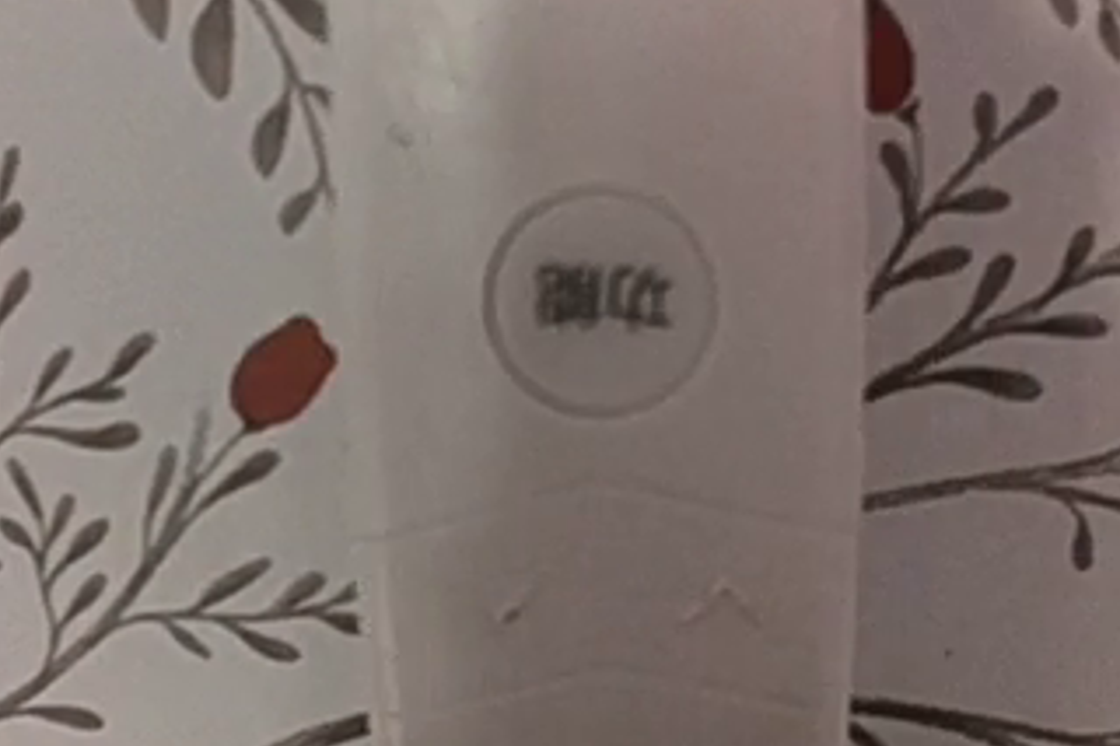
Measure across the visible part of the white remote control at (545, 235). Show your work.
True size ≈ 2.8 cm
Opposite edges: (342, 239), (864, 230)
Apparent size = √((864 − 342)² + (239 − 230)²) = 522 px
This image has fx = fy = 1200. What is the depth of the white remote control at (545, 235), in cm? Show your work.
Distance from the camera = focal length × true size / apparent size = 1200 × 2.8 / 522 = 6.4 cm
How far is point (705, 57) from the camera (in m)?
0.062
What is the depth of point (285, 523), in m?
0.092
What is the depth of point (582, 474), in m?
0.065
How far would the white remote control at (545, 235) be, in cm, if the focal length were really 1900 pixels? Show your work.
Distance from the camera = focal length × true size / apparent size = 1900 × 2.8 / 522 = 10.2 cm
